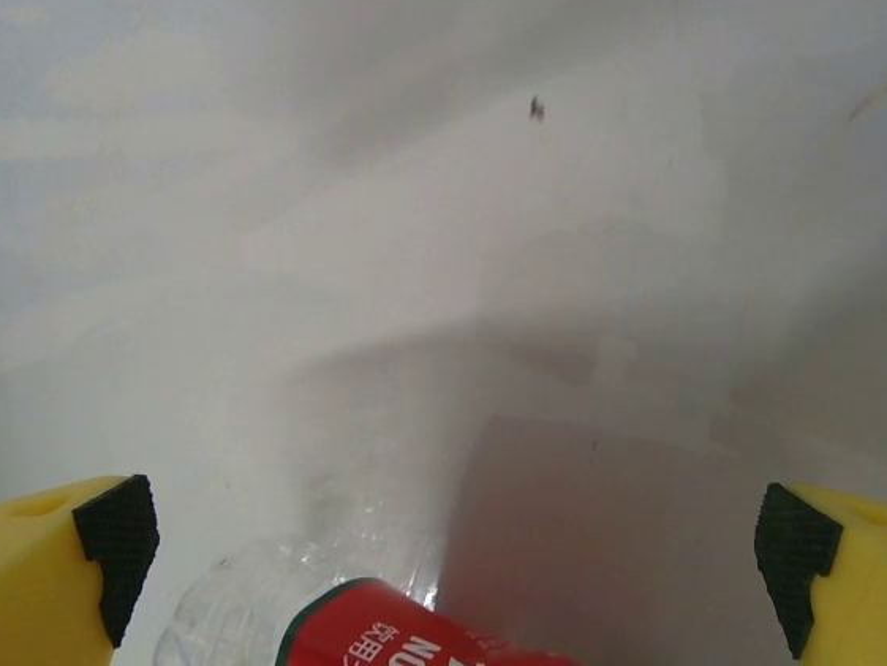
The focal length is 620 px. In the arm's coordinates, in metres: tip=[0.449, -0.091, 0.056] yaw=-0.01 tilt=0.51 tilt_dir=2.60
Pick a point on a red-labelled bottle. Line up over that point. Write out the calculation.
Red-labelled bottle: pixel (388, 635)
Spot straight below the gripper: (537, 412)
Error right in the picture ≈ -0.012 m
Error up in the picture ≈ -0.026 m
Picture right, in the arm's axes = (cos(yaw), sin(yaw)) = (cos(-0.01), sin(-0.01)) = (1.000, -0.010)
Picture up, in the arm's axes = (-sin(yaw), cos(yaw)) = (0.010, 1.000)
Move = error right × picture right + error up × picture up = -0.012 × (1.000, -0.010) + (-0.026) × (0.010, 1.000) = (-0.012, -0.026) m
Goal = tip + move = (0.449, -0.091) + (-0.012, -0.026) = (0.437, -0.117) m
Distance to move = √((-0.012)² + (-0.026)²) = 0.029 m
Lined up already (within 0.02 m)? 0.029 ≥ 0.02, so no
